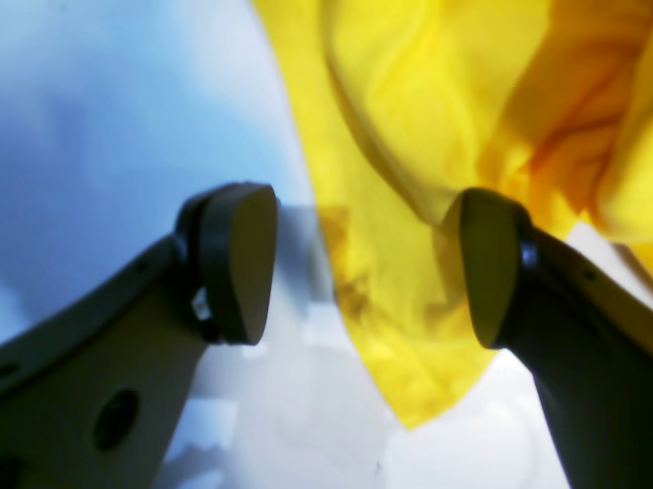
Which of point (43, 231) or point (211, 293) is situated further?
point (43, 231)

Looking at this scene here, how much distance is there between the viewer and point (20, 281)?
16.0 cm

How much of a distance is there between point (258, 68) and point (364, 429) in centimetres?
14.9

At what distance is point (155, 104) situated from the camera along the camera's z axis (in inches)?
5.41

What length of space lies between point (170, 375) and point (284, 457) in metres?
0.112

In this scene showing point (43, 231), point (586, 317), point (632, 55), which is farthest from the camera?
point (43, 231)

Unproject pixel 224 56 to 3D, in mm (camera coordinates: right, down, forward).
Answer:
(-34, -64, 130)

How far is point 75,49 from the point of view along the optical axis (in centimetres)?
13.6

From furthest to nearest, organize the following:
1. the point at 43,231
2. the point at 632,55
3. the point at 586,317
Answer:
the point at 43,231 > the point at 632,55 > the point at 586,317

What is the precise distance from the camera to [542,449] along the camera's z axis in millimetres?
153

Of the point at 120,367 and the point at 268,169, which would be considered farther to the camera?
the point at 268,169

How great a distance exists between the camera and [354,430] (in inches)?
6.36

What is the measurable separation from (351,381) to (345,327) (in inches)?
1.01

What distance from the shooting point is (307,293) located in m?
0.148

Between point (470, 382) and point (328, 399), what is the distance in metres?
0.060

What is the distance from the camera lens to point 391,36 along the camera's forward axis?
0.115 m

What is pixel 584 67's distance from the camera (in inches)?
4.46

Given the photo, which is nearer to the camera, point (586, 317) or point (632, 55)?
point (586, 317)

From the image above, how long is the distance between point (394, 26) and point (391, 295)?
3.61 inches

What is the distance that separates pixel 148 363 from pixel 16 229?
121mm

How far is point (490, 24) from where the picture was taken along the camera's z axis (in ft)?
0.378

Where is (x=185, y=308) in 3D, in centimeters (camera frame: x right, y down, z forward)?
(-3.0, 1.4, 8.3)

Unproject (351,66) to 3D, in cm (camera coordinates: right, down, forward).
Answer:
(0.8, -5.7, 11.9)
